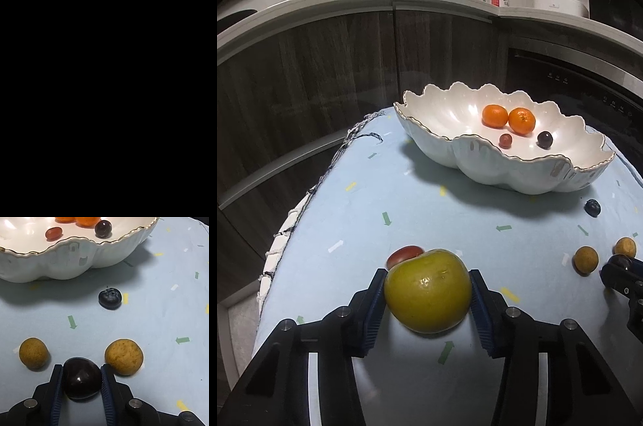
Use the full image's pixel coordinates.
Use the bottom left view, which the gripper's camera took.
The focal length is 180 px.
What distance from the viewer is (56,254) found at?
12.2 centimetres

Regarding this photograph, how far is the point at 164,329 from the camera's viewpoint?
161 millimetres

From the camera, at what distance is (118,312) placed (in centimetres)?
17.0

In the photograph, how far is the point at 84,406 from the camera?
113mm

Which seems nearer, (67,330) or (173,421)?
(173,421)

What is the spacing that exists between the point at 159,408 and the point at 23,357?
0.106 m

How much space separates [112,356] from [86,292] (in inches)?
3.36

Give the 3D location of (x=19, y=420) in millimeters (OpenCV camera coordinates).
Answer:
(-33, 41, 58)

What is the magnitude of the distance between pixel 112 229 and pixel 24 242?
140mm

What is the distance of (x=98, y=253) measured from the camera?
5.60 inches

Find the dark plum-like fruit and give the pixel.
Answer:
(81, 378)

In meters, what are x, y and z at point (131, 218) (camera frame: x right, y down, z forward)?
(0.045, -0.157, 0.240)

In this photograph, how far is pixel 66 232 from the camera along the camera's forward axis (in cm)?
25.6

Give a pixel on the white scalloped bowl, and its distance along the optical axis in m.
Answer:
(10, 260), 0.119 m

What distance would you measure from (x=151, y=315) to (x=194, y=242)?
0.225 meters

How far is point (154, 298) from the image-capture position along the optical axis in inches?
7.29

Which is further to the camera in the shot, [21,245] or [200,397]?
[21,245]

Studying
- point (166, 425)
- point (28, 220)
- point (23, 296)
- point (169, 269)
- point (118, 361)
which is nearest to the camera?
point (166, 425)

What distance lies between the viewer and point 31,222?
0.896 ft
